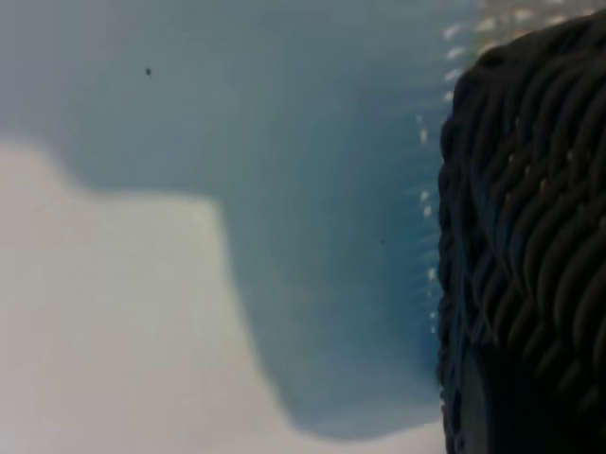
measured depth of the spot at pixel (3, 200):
13cm
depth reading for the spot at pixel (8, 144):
12cm
